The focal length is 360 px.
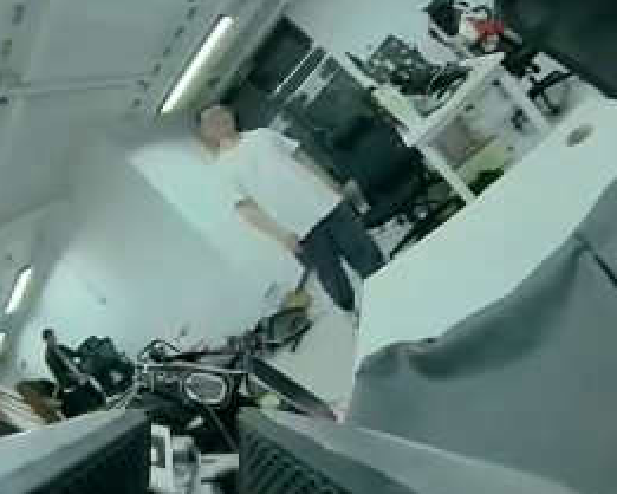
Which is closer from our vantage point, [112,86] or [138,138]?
[112,86]

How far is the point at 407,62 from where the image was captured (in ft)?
5.427

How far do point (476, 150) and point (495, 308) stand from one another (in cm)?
264.3

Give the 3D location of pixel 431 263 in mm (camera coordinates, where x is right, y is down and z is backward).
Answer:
(231, 31, -692)

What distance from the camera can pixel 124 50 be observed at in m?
2.709

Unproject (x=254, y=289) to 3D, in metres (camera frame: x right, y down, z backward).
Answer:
(-0.523, 0.423, -3.504)

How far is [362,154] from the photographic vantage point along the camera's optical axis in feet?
9.395

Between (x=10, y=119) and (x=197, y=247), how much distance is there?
2.088m

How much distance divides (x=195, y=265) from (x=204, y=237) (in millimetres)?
354

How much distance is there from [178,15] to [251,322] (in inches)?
127.54

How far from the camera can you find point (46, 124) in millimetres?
2483

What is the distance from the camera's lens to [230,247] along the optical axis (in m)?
3.620

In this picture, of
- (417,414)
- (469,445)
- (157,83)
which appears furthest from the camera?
(157,83)

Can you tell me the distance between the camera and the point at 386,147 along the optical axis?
2.721 meters

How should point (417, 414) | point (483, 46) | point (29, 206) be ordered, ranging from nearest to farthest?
point (417, 414) < point (483, 46) < point (29, 206)

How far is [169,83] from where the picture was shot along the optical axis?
359.7 centimetres

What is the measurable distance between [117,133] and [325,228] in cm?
266.9

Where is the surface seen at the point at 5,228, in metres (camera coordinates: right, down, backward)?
(-2.900, -0.170, -2.645)

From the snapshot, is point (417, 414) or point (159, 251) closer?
point (417, 414)

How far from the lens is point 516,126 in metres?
2.851

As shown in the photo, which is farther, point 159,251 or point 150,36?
point 159,251

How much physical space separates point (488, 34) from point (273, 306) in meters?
2.968

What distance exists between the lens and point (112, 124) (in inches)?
133.33
